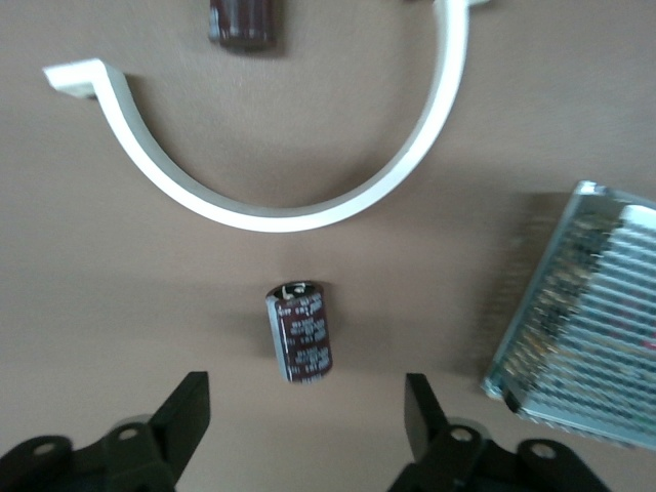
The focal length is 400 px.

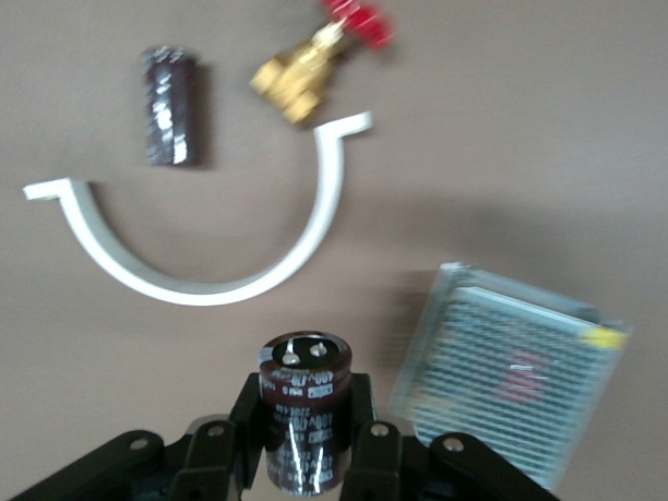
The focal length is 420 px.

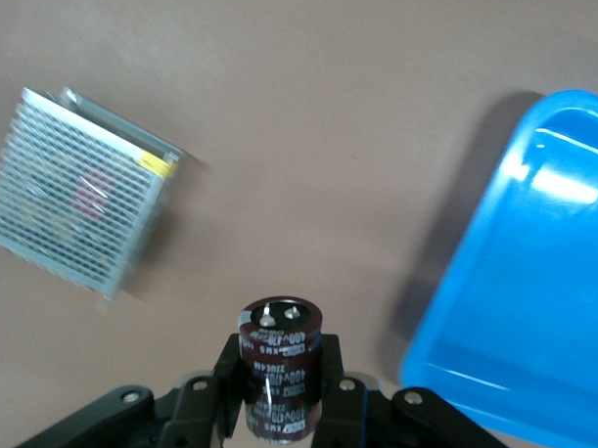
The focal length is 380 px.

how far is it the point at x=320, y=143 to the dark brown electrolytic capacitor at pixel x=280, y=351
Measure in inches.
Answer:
7.5 in
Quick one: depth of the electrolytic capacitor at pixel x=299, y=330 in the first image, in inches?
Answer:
7.9 in
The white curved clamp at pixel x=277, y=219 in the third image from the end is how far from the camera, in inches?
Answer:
7.4 in
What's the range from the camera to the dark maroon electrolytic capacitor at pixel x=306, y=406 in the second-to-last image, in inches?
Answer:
5.1 in
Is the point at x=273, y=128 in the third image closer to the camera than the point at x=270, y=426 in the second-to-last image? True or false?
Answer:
False
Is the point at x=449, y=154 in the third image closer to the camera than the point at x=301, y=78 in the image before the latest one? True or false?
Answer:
False
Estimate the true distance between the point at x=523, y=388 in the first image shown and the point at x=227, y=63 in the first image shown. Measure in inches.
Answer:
8.6 in
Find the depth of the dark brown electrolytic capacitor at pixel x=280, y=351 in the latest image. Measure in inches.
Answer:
5.1 in
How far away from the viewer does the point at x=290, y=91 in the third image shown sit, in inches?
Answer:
11.0 in
